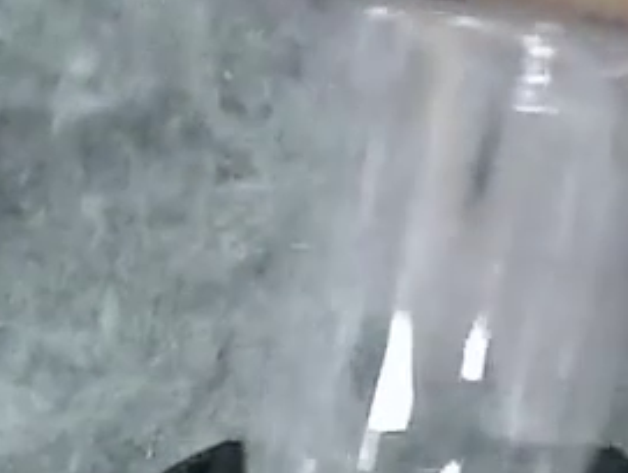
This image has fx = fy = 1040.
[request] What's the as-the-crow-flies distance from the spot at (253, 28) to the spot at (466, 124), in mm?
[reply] 35 millimetres.
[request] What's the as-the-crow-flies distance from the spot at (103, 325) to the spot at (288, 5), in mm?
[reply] 52 millimetres.
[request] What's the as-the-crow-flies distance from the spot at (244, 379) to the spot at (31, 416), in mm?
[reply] 32 millimetres.
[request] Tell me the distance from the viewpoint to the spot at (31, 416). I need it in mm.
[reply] 152 millimetres.
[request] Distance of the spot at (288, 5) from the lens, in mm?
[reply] 148 millimetres.
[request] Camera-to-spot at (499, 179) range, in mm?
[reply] 133 millimetres.
